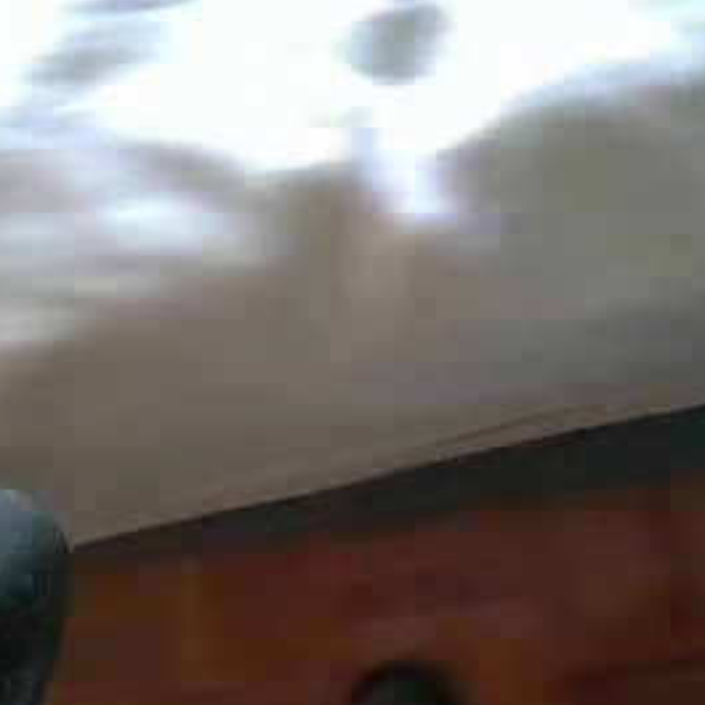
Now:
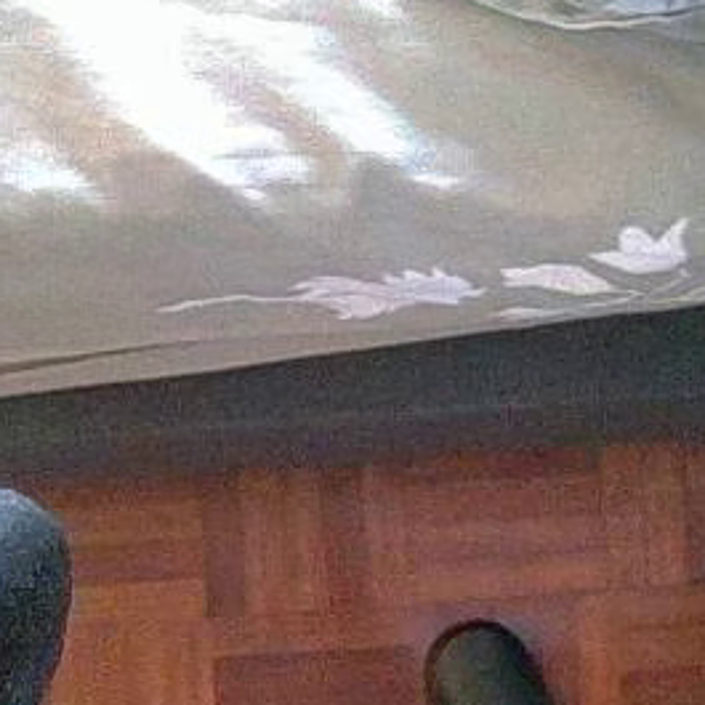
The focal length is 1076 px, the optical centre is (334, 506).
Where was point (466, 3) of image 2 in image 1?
out of view
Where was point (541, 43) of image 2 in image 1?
out of view
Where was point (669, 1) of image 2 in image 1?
out of view
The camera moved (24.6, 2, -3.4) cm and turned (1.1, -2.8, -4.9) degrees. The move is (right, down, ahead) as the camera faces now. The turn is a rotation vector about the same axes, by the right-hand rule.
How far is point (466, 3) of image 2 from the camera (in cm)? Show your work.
In image 1: out of view, so can't triangulate
Depth ≈ 23.8 cm
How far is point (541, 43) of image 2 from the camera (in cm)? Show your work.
In image 1: out of view, so can't triangulate
Depth ≈ 24.1 cm
